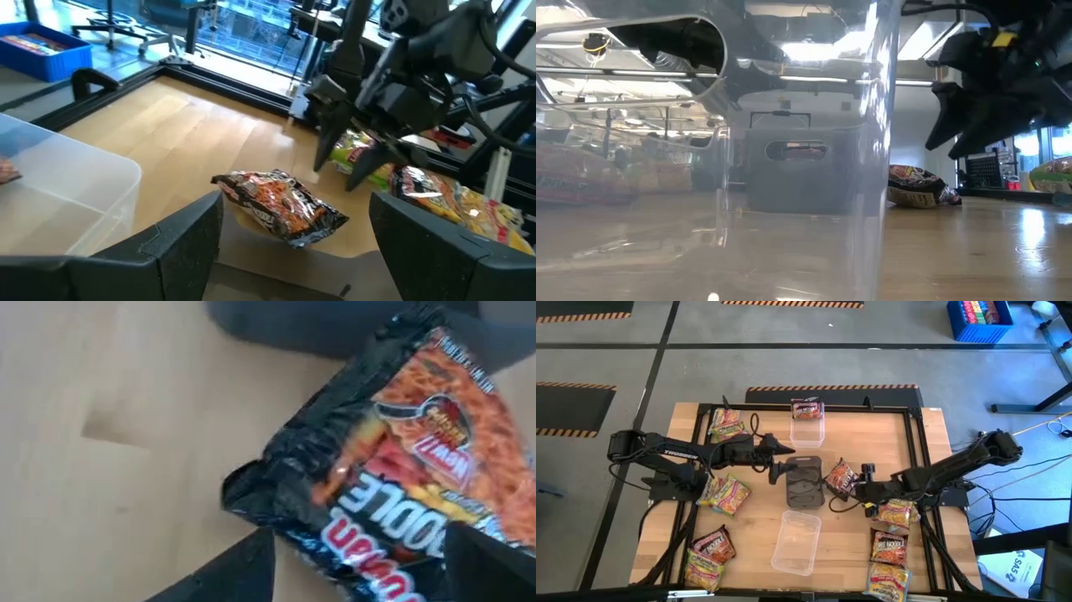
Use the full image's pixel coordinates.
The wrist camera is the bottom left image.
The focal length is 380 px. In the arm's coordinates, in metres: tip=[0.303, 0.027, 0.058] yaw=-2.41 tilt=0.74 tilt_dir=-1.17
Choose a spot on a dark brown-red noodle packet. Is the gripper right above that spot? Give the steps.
Dark brown-red noodle packet: pixel (414, 497)
Where the gripper would land: (322, 561)
Error right in the picture ≈ 0.031 m
Error up in the picture ≈ 0.023 m
Picture right, in the arm's axes = (cos(yaw), sin(yaw)) = (cos(-2.41), sin(-2.41)) = (-0.744, -0.668)
Picture up, in the arm's axes = (-sin(yaw), cos(yaw)) = (0.668, -0.744)
Move = error right × picture right + error up × picture up = 0.031 × (-0.744, -0.668) + 0.023 × (0.668, -0.744) = (-0.008, -0.038) m
Goal = tip + move = (0.303, 0.027) + (-0.008, -0.038) = (0.295, -0.011) m
Length of the move = √((-0.008)² + (-0.038)²) = 0.039 m
Lined up (within 0.02 m)? 0.039 ≥ 0.02, so no
